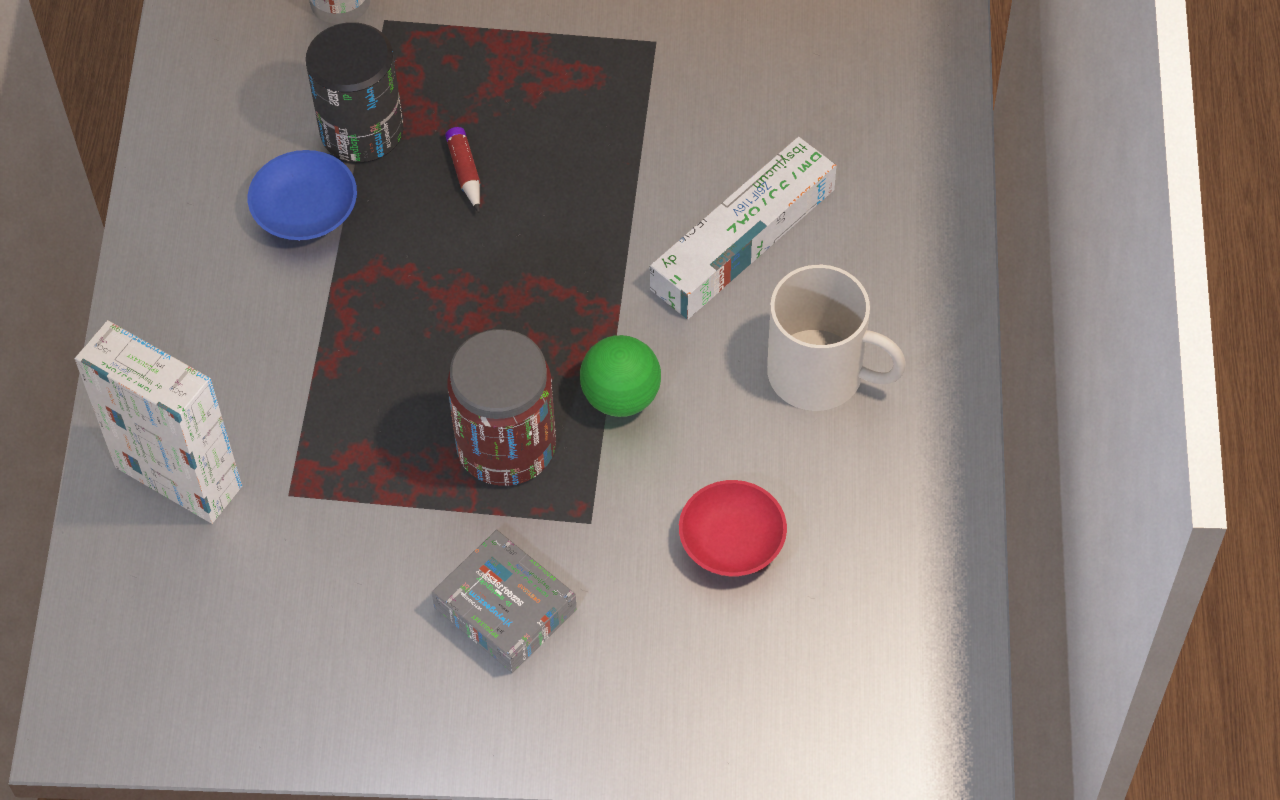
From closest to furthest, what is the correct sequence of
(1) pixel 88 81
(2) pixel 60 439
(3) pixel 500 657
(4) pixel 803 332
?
(3) pixel 500 657 → (4) pixel 803 332 → (2) pixel 60 439 → (1) pixel 88 81

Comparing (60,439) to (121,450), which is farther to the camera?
(60,439)

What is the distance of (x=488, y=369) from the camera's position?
2.087 m

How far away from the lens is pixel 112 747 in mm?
2061

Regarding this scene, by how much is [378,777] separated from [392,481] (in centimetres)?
25.8

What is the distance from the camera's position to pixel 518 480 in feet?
7.092

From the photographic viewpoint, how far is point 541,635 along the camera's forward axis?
82.18 inches

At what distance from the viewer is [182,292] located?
227.3cm

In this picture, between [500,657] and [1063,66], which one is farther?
[1063,66]

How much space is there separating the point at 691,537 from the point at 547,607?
135 millimetres

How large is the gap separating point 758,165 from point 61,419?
1.017 meters

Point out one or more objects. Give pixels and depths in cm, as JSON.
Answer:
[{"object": "bowl", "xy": [732, 527], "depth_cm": 214.7}, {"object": "ball", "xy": [620, 376], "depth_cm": 215.2}]

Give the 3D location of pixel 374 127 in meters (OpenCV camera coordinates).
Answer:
(-0.228, -0.234, 2.297)

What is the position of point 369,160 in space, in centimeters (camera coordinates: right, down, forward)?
(-23.6, -20.9, 233.2)

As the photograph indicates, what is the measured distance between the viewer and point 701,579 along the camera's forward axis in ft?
6.982

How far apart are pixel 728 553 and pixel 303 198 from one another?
1.647 ft

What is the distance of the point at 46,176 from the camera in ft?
9.468

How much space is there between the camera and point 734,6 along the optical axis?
2.422 meters
